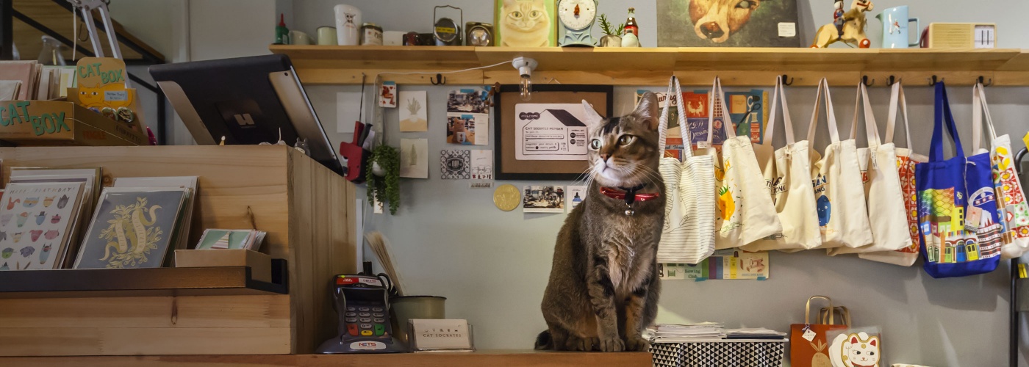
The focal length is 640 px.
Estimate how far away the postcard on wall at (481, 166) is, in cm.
234.0
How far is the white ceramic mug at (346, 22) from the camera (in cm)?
221.1
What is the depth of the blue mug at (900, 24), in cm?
225.8
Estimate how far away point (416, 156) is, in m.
2.34
